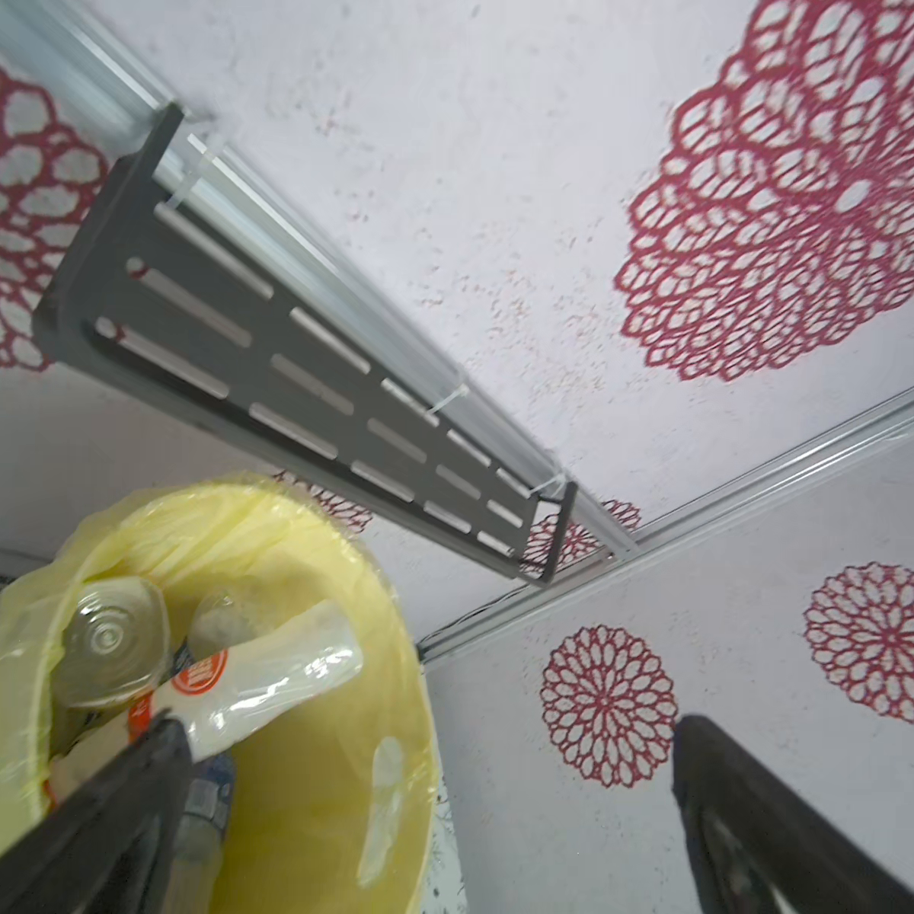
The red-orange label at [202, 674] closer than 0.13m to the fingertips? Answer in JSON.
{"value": false}

